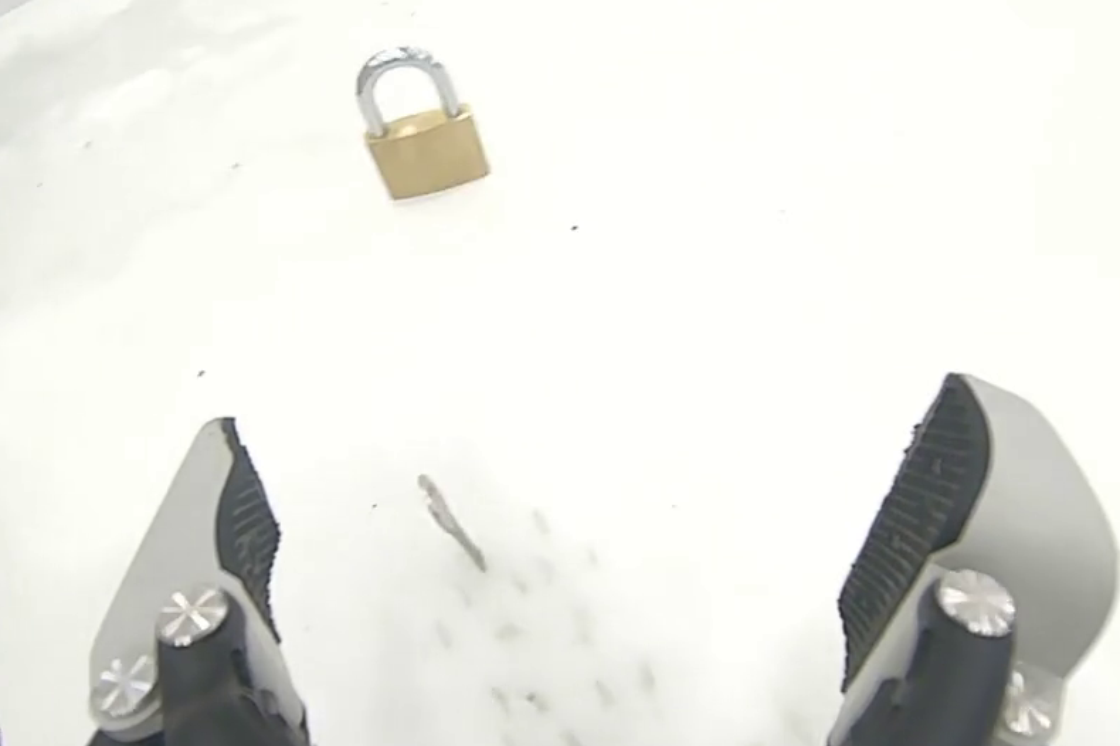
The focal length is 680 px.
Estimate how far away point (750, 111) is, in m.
0.289
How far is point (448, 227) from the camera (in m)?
0.287
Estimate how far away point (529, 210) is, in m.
0.283
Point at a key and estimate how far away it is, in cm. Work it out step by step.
Position in the image: (451, 522)
Edges: (418, 477), (482, 571)
Apparent size = sqrt((482 - 418)^2 + (571 - 477)^2) = 114 px
True size: about 3.6 cm
Distance = focal length * true size / apparent size = 680 * 3.6 / 114 = 21.5 cm
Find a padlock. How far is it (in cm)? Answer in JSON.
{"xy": [421, 134], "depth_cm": 27.7}
